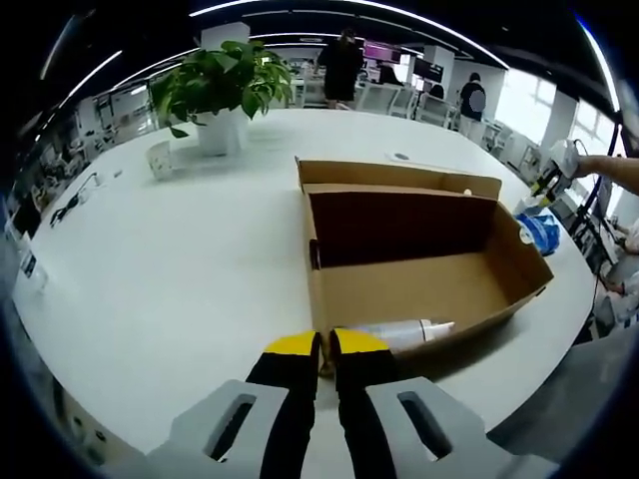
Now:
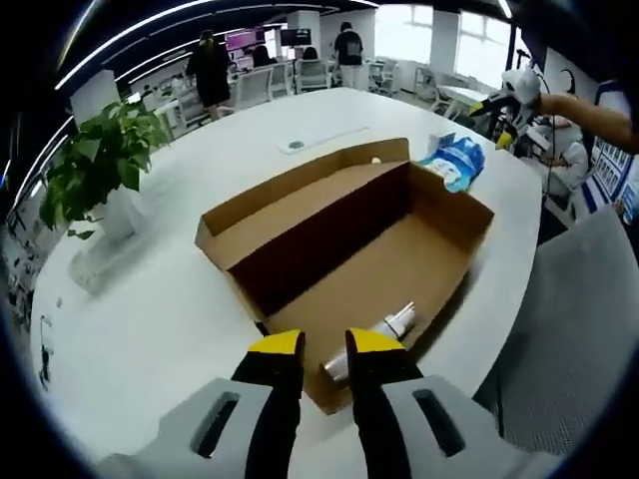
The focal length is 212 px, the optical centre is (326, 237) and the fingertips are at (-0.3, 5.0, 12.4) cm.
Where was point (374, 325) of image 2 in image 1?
[408, 322]
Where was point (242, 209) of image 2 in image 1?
[337, 173]
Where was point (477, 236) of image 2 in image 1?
[529, 290]
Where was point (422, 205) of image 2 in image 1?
[493, 250]
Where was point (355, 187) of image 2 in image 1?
[445, 194]
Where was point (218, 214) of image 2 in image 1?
[313, 165]
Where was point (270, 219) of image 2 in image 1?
[361, 186]
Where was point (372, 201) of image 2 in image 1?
[455, 217]
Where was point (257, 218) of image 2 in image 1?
[348, 185]
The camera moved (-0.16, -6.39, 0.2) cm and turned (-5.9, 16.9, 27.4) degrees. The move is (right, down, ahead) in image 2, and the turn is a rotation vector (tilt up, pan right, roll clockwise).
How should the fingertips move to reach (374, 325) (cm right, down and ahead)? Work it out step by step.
Match in image 1: (408, 322)
Lens distortion: large, but it mostly cancels out here
Corrected for the turn = (408, 322) rotated by (5.9, -16.9, -27.4) degrees = (364, 264)
Shift in y = 264 - 325 = -61 px
Pixels from centre = 264 - 237 = 27 px
Depth = (focal length * move down - pixels from centre * move ahead) / shift = (212 * (-6.39) - 27 * 0.2) / (-61) = (-1354.68 - 5.4) / (-61) = -1360.08 / (-61) = 22.3 cm
Right of the camera ~ 5.5 cm
Down from the camera ~ 10.1 cm
Offset = (right, down, depth) - fingertips = (5.5, 10.1, 22.3) - (-0.3, 5.0, 12.4) = (5.8, 5.1, 9.9) cm
If I closed now, would that point be between the fingertips? no
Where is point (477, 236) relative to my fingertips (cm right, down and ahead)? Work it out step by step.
Match in image 1: (529, 290)
Lens distortion: too large to triangulate
Depth ~ 24.8 cm
Right of the camera ~ 21.7 cm
Down from the camera ~ -0.2 cm
Offset = (right, down, depth) - fingertips = (21.7, -0.2, 24.8) - (-0.3, 5.0, 12.4) = (22.0, -5.2, 12.4) cm
If I closed now, would that point be between the fingertips? no
